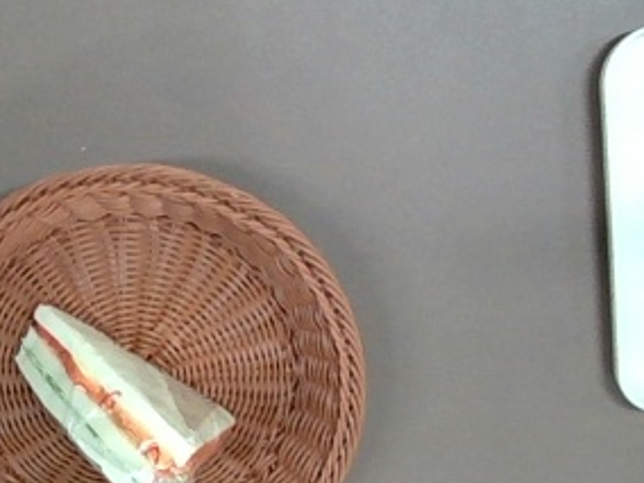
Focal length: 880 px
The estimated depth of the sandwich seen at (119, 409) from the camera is four hundred ninety-five millimetres.
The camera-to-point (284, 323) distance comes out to five hundred eighty-six millimetres.
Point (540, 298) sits six hundred thirty-four millimetres from the camera.
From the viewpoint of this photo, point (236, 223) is five hundred twenty-five millimetres away.
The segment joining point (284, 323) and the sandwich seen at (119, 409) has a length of one hundred thirty-five millimetres.
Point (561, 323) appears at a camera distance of six hundred forty-one millimetres.
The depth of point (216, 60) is five hundred fifty-nine millimetres.
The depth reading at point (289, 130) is five hundred seventy-seven millimetres.
